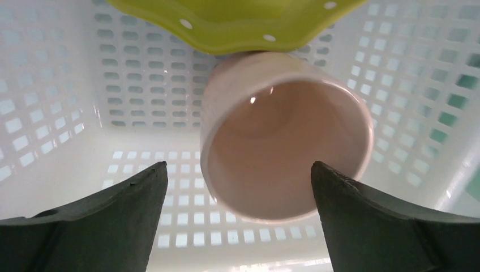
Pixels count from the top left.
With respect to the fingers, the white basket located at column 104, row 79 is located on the left.
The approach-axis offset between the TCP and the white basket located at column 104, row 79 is 0.063 m.
